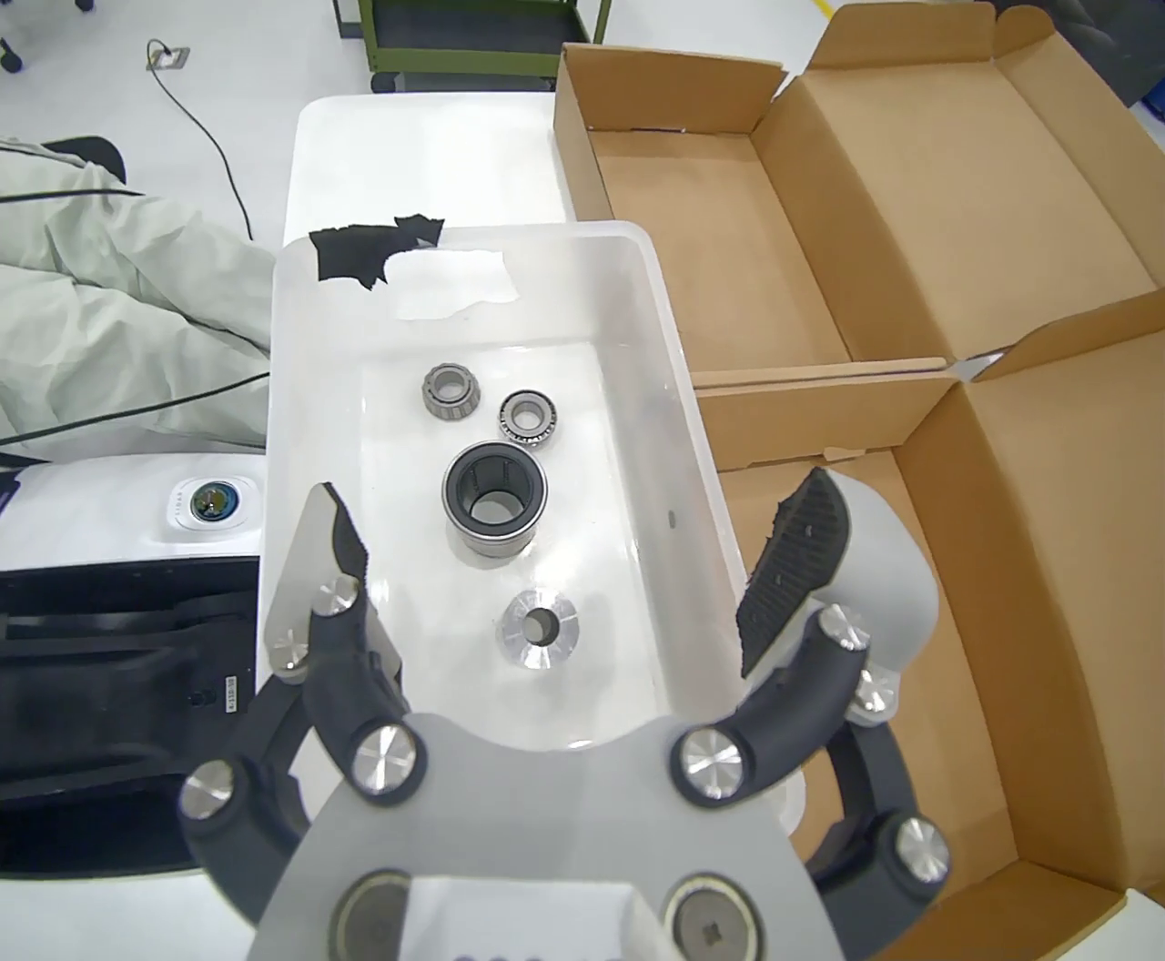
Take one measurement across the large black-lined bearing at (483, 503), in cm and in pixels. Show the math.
Physical size: about 4.9 cm
Opposite edges: (452, 523), (540, 468)
Size in pixels = sqrt((540 - 452)^2 + (523 - 468)^2) = 104 px
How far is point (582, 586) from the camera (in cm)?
26.7
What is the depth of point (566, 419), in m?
0.30
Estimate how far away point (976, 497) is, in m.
0.26
